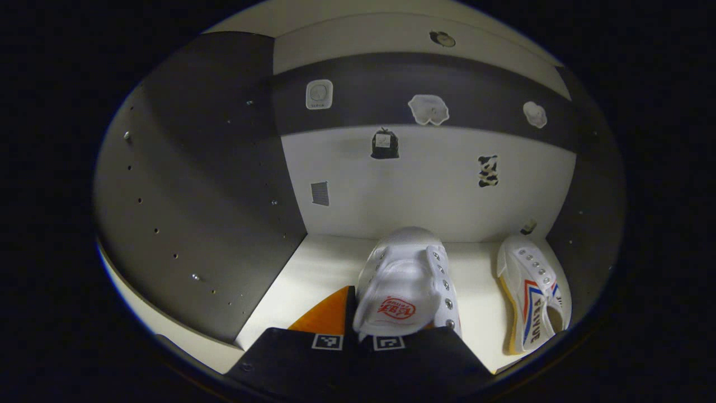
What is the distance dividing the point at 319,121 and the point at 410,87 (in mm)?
115

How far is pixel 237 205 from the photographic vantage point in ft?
0.54

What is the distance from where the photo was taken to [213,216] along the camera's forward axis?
0.13 meters

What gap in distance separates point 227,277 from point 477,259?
359mm

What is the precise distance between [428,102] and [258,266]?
0.998ft

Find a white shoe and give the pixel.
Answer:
(405,280)

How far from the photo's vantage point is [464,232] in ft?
0.81

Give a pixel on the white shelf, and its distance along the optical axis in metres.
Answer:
(305, 280), 0.238 metres

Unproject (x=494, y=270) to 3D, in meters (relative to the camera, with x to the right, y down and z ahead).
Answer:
(0.222, 0.124, 0.207)

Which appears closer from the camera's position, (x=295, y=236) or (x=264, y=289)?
(x=264, y=289)

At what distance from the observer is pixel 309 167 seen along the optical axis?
0.23 metres

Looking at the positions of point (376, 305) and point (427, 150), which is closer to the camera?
point (376, 305)

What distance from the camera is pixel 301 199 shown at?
27.2 cm

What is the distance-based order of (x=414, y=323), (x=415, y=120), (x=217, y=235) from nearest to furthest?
(x=414, y=323)
(x=217, y=235)
(x=415, y=120)

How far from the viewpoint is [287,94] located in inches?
6.81

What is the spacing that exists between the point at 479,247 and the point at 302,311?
0.31 metres

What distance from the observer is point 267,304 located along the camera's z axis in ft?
0.62

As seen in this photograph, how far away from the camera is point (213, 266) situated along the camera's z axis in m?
0.12

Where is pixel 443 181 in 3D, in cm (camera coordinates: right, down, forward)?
(10.9, -3.1, 20.6)
